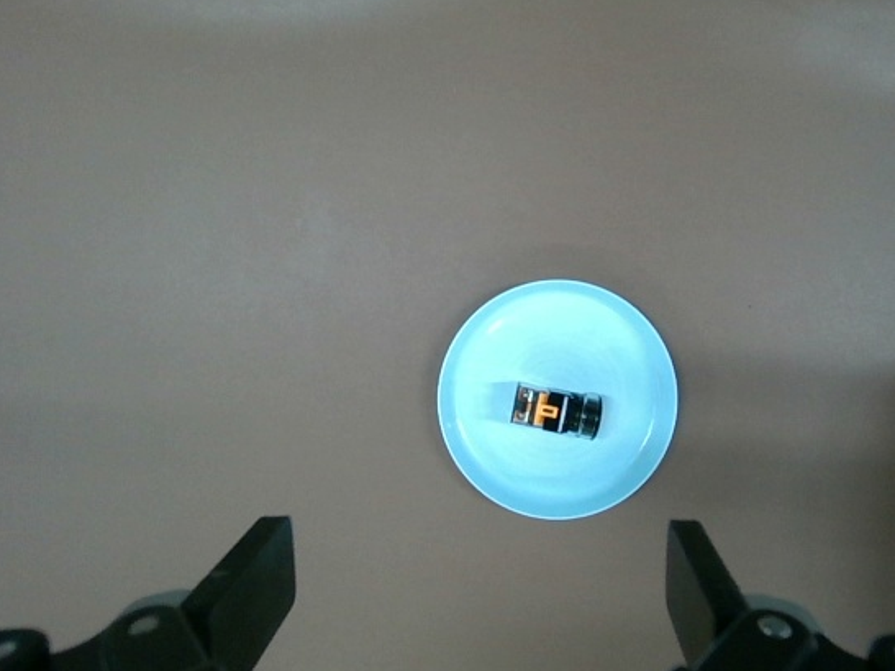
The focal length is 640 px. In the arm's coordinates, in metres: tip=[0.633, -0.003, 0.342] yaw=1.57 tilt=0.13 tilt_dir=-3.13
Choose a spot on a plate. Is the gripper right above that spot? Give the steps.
Plate: at (482, 456)
Going straight down, the gripper lands at: (508, 414)
Error right in the image ≈ -0.021 m
Error up in the image ≈ -0.037 m
Image right, in the arm's axes = (cos(yaw), sin(yaw)) = (cos(1.57), sin(1.57)) = (0.001, 1.000)
Image up, in the arm's axes = (-sin(yaw), cos(yaw)) = (-1.000, 0.001)
Move = error right × image right + error up × image up = -0.021 × (0.001, 1.000) + (-0.037) × (-1.000, 0.001) = (0.037, -0.021) m
Target = tip + move = (0.633, -0.003) + (0.037, -0.021) = (0.670, -0.024) m
Length of the move = √(0.037² + (-0.021)²) = 0.043 m
Lined up (within 0.02 m)? 0.043 ≥ 0.02, so no
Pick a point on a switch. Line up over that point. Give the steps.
Switch: at (556, 412)
Going straight down, the gripper lands at: (508, 414)
Error right in the image ≈ 0.036 m
Error up in the image ≈ 0.001 m
Image right, in the arm's axes = (cos(yaw), sin(yaw)) = (cos(1.57), sin(1.57)) = (0.001, 1.000)
Image up, in the arm's axes = (-sin(yaw), cos(yaw)) = (-1.000, 0.001)
Move = error right × image right + error up × image up = 0.036 × (0.001, 1.000) + 0.001 × (-1.000, 0.001) = (-0.001, 0.036) m
Target = tip + move = (0.633, -0.003) + (-0.001, 0.036) = (0.632, 0.033) m
Length of the move = √((-0.001)² + 0.036²) = 0.036 m
Lined up before moving (within 0.02 m)? 0.036 ≥ 0.02, so no
